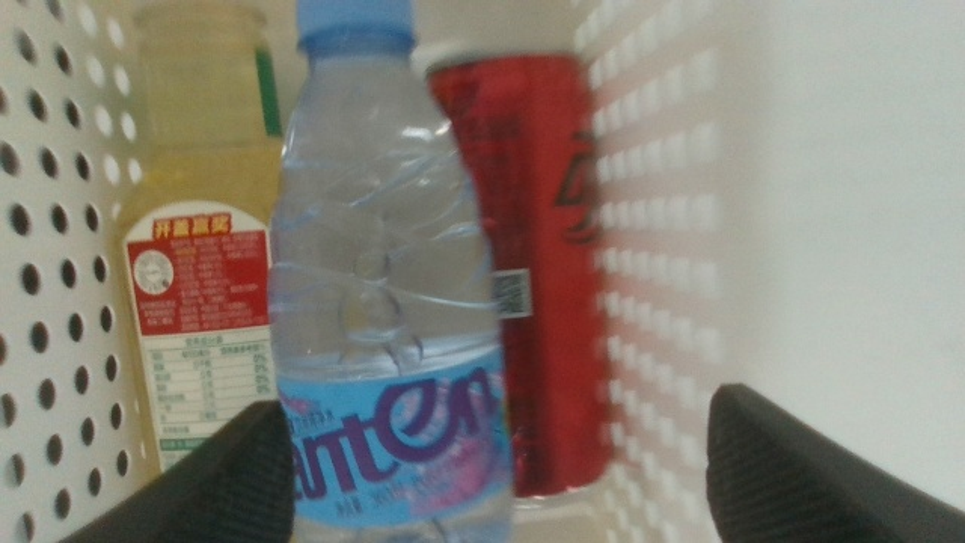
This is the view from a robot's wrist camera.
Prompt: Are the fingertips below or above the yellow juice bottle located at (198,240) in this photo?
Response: Below.

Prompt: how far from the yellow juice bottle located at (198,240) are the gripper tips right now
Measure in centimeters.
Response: About 15.4 cm.

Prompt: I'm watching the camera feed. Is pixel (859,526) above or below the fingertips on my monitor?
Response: Below.

